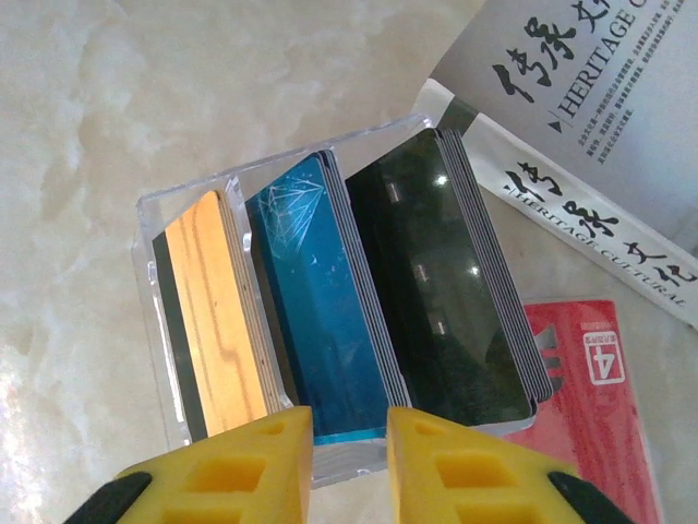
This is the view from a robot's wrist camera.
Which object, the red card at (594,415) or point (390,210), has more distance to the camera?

The red card at (594,415)

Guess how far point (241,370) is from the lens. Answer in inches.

5.3 inches

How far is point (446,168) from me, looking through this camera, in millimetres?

127 millimetres

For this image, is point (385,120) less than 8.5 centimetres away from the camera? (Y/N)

N

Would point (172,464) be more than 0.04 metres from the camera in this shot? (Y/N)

Y

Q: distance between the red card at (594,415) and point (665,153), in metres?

0.113 metres

